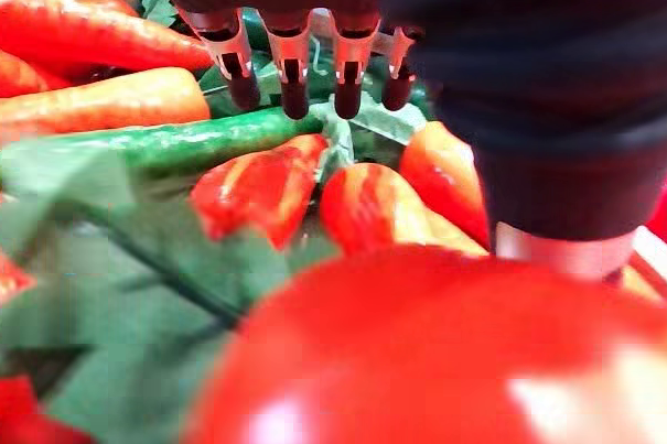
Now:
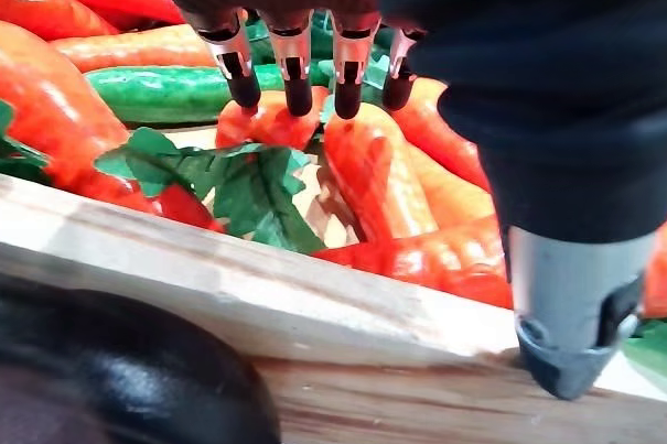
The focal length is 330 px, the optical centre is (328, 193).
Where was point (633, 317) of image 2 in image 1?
out of view
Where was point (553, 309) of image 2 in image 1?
out of view
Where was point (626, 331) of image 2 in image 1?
out of view
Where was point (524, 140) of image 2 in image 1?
on the gripper
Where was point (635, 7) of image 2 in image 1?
on the gripper
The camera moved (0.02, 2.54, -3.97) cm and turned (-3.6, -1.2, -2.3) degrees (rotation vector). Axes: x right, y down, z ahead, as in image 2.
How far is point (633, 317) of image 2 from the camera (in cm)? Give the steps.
In image 1: out of view, so can't triangulate
Estimated depth: about 6.4 cm
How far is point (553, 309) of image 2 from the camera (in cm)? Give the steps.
In image 1: out of view, so can't triangulate
Estimated depth: about 6.4 cm
